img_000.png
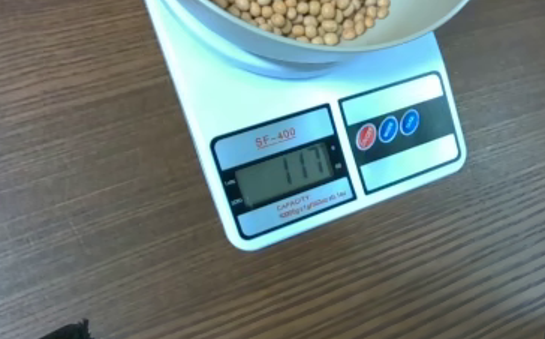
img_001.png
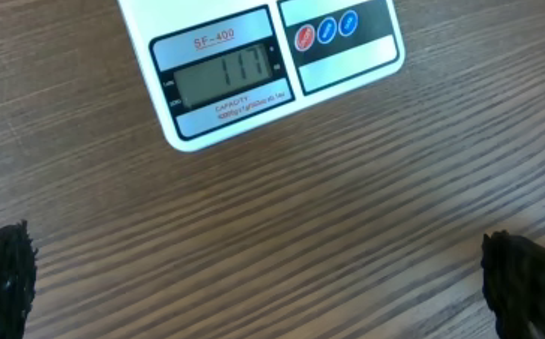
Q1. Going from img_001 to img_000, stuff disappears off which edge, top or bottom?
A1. bottom

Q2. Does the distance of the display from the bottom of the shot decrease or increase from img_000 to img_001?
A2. increase

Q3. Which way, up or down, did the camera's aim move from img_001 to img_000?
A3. up

